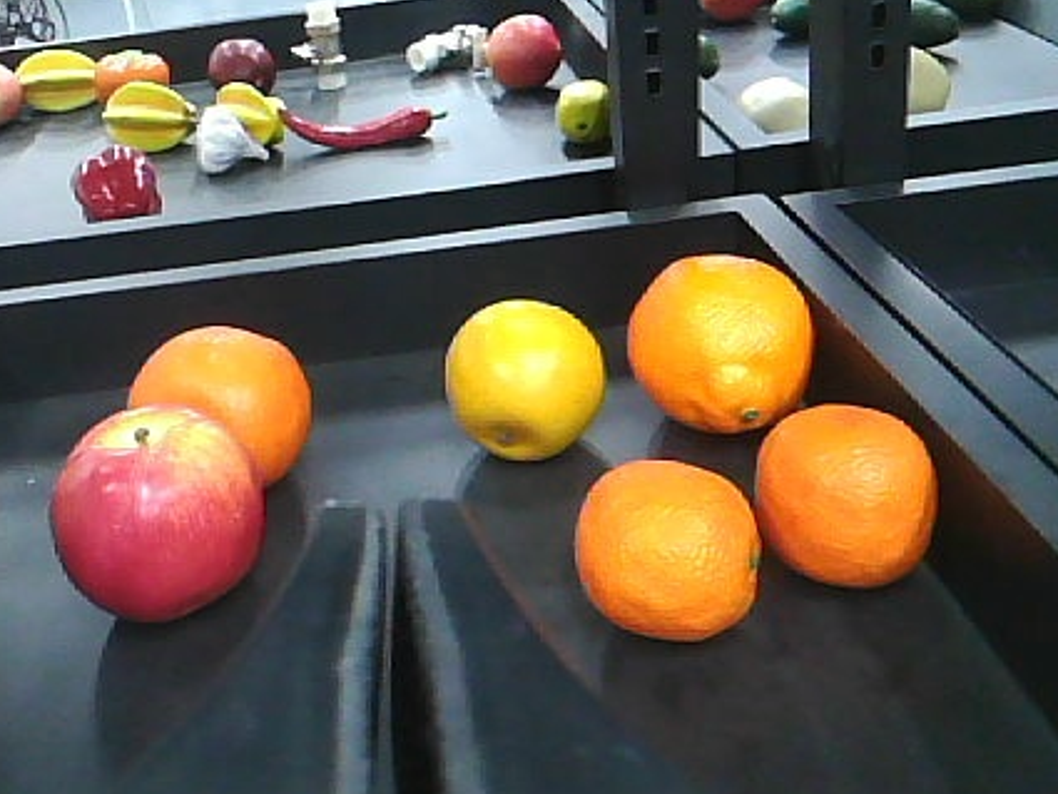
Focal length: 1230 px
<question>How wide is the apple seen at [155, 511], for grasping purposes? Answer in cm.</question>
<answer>9.1 cm</answer>
